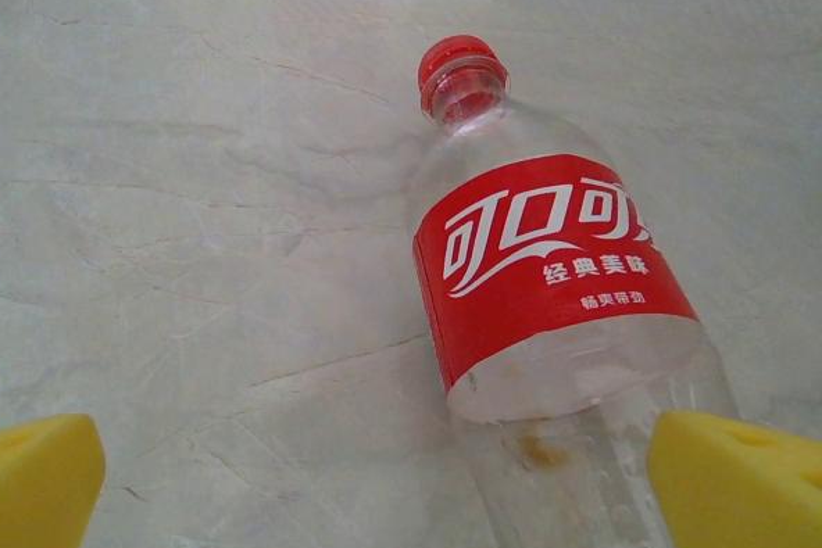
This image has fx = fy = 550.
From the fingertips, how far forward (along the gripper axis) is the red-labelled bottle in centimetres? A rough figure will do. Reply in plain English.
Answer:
Depth-wise, along the approach, the red-labelled bottle lies in front of the fingers by 2 cm.
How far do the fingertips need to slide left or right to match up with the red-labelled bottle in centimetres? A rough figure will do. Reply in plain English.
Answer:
The lateral offset of the red-labelled bottle from the gripper fingertips is 4 cm right.
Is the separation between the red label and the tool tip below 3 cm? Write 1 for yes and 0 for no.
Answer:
0
